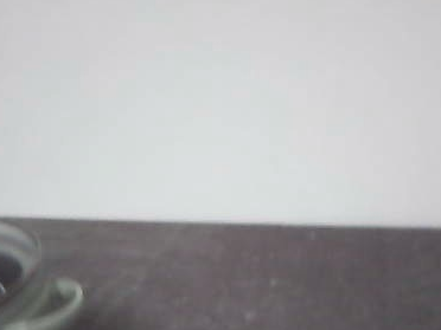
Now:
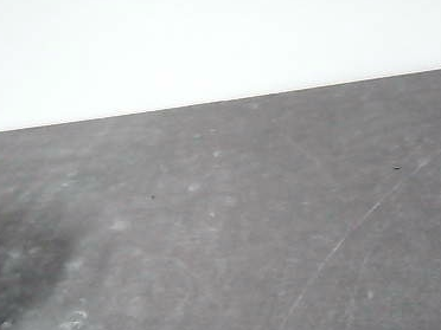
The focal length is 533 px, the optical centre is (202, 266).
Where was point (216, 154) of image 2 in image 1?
[273, 282]
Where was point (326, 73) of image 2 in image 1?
[381, 216]
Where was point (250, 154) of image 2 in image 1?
[304, 289]
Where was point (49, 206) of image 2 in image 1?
[118, 310]
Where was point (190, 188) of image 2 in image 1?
[247, 316]
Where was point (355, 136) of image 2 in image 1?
[403, 289]
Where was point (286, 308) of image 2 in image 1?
out of view
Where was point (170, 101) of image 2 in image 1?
[234, 217]
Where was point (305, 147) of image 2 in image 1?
[355, 292]
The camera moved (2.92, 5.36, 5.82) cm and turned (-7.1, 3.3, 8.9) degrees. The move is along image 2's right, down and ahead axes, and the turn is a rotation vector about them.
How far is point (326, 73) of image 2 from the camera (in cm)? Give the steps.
Same point in image 1: (381, 216)
Lens distortion: small
Without the rotation = (381, 216) rotated by (7.1, -3.3, -8.9) degrees = (336, 125)
Parallax in y = 125 - 73 = 52 px
Pixels from centre = 125 - 266 = -141 px
Depth = (focal length * move down - pixels from centre * move ahead) / parallax = (533 * 5.36 - (-141) * 5.82) / 52 = (2856.88 - (-820.62)) / 52 = 3677.5 / 52 = 70.7 cm
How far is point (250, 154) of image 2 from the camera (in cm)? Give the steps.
Same point in image 1: (304, 289)
Lens distortion: small
Without the rotation = (304, 289) rotated by (7.1, -3.3, -8.9) degrees = (270, 210)
Parallax in y = 210 - 154 = 56 px
Pixels from centre = 210 - 266 = -56 px
Depth = (focal length * move down - pixels from centre * move ahead) / parallax = (533 * 5.36 - (-56) * 5.82) / 56 = (2856.88 - (-325.92)) / 56 = 3182.8 / 56 = 56.8 cm
